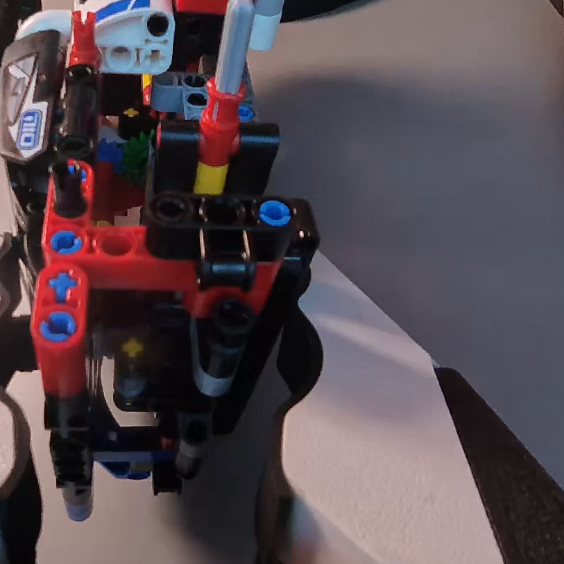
What is the depth value of pixel (57, 73)? -> 0.114 m
Am I right that pixel (402, 265) is closer to the camera than pixel (176, 473), or not? -> no
What's the depth of pixel (9, 103) in this frame? -> 0.106 m
At what distance from the camera does pixel (216, 177) appear? -> 0.112 m
What's the range from the camera to pixel (531, 503)? -> 0.079 m
Checking: how far is pixel (533, 342) from my camera right now? -> 0.204 m
